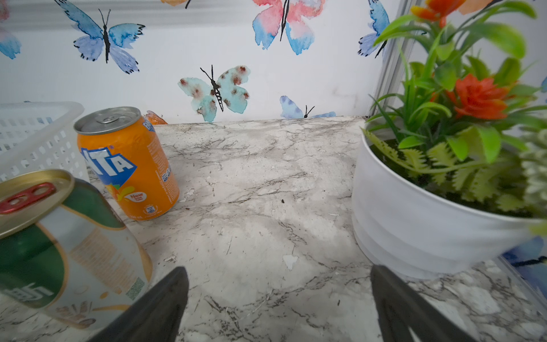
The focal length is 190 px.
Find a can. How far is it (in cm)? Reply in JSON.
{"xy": [77, 264], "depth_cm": 11.8}
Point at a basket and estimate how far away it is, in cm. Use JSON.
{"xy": [52, 153], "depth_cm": 20.2}
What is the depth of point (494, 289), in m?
0.180
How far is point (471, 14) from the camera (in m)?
0.272
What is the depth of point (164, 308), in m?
0.085
